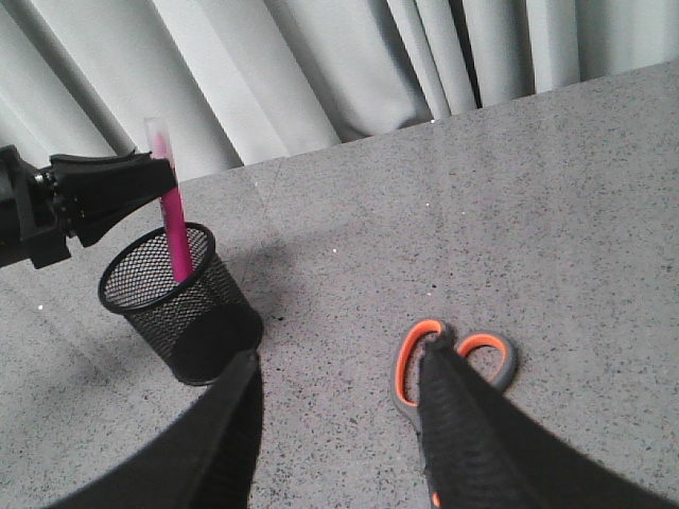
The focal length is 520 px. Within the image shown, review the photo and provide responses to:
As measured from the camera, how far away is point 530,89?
0.595 metres

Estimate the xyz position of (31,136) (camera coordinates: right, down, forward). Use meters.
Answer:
(-0.403, -0.138, 0.677)

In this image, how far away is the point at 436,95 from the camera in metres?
0.589

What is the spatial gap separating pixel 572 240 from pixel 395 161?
21.6cm

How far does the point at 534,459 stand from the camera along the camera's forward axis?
0.226 feet

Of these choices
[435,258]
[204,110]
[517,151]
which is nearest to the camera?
[435,258]

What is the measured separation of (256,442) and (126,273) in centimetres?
34.2

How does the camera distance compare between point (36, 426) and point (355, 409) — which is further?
point (36, 426)

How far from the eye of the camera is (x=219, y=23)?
0.532 m

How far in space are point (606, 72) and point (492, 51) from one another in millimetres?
129

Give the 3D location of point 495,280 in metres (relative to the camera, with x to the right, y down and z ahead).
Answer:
(0.113, 0.027, 0.385)

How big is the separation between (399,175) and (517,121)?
5.15 inches

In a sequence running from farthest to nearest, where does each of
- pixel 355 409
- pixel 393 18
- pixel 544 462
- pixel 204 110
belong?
pixel 204 110, pixel 393 18, pixel 355 409, pixel 544 462

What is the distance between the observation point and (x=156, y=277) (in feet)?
1.359

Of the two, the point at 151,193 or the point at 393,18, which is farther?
the point at 393,18

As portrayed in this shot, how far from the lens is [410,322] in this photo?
382 mm

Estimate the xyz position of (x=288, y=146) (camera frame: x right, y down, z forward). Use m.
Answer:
(-0.067, -0.117, 0.631)

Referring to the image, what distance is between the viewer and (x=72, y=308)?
1.787ft

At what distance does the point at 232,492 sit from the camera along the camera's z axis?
82 mm

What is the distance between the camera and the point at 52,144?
64.5cm

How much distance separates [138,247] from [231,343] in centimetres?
10.5

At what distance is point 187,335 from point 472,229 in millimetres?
240

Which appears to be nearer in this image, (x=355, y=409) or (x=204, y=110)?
(x=355, y=409)
